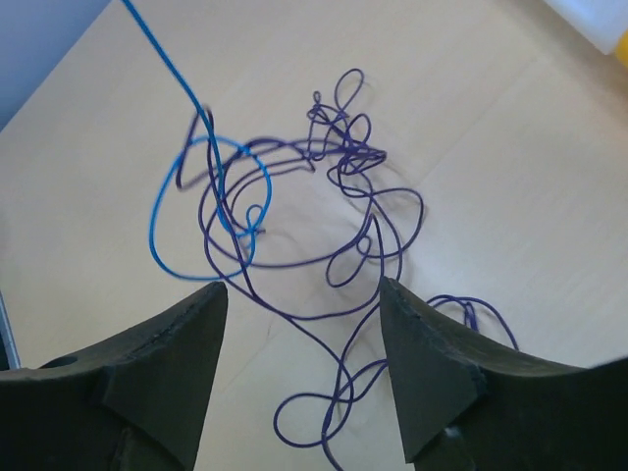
(1) Camera-to-point (x=532, y=308) range?
Solution: Estimated at 197 mm.
(2) Tell me if point (x=484, y=15) is farther away than point (x=591, y=35). Yes or no?
Solution: yes
(3) Depth comparison between the counter at (x=491, y=147) and point (x=206, y=49): which is farther?
Solution: Point (x=206, y=49) is the more distant one.
(4) Estimate the distance that separates the counter at (x=491, y=147) and point (x=408, y=23).
Solution: Just about 126 mm.
(5) Is the camera more than 100 mm away from point (x=100, y=300)? Yes or no?
Solution: yes
(6) What's the camera depth reading for point (x=151, y=184)?
Solution: About 354 mm from the camera.
(7) Checking: how far is point (x=532, y=308) from point (x=206, y=49)?
Solution: Straight line: 365 mm.
